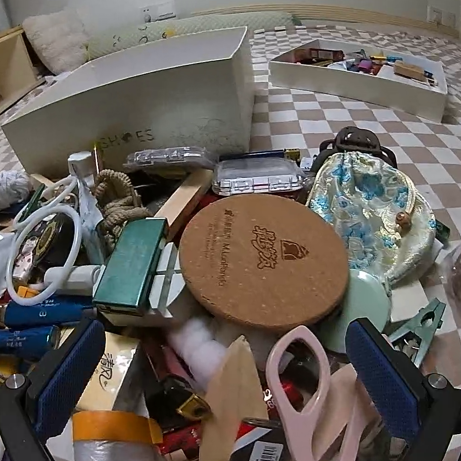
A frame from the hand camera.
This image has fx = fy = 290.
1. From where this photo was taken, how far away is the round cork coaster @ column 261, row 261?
I'd say 14.9 cm.
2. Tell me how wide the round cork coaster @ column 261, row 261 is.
Close to 9.4 cm.
